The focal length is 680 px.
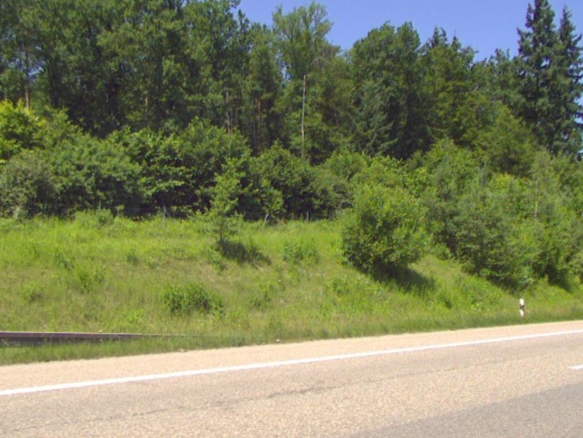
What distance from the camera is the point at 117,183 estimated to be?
1219 inches

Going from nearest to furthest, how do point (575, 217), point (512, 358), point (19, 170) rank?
point (512, 358)
point (19, 170)
point (575, 217)

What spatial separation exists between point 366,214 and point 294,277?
21.9 ft

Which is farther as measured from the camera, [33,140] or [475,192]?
[475,192]

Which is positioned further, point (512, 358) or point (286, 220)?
point (286, 220)

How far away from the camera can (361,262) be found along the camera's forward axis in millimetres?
31789

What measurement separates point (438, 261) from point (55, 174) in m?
20.2

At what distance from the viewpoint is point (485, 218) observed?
128 ft

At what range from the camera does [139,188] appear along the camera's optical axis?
110 ft

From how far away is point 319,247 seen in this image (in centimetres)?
3050

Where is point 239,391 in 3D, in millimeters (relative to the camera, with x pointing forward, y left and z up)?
(9204, 710, -2268)

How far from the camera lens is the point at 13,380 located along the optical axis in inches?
380

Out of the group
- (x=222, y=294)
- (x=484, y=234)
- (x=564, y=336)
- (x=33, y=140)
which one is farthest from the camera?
(x=484, y=234)

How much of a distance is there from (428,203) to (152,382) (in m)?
31.6

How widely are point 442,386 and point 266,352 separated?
5.27m

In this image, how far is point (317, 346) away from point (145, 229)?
41.0 ft

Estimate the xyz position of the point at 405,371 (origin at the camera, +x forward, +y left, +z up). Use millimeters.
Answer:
(11775, -1893, -2482)

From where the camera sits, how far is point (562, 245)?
44.3 metres

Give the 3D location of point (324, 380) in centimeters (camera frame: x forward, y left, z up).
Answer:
(1049, -49, -239)

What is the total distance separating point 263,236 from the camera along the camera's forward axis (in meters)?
29.6

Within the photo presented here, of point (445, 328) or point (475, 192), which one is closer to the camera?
point (445, 328)

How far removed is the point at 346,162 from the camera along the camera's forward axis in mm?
50355

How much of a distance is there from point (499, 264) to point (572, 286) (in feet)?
28.2
